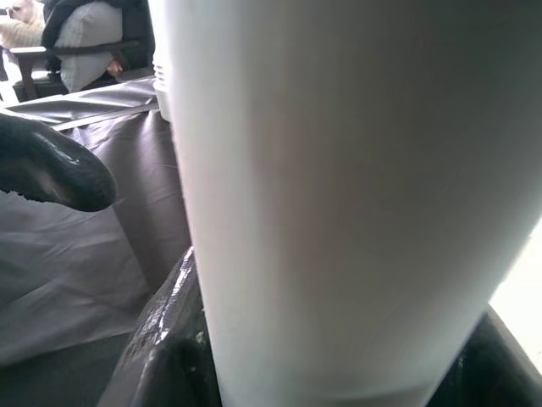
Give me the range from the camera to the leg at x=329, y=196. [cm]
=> 4.9 centimeters.
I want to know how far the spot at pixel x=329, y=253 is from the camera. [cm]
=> 5.3 centimeters.
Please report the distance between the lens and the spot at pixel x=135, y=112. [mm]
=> 382 millimeters.
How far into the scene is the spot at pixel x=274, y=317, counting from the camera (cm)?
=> 6.0 centimeters.
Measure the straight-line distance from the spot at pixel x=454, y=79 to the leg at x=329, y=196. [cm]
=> 2.1 centimeters.
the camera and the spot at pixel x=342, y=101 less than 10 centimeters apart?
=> Yes.
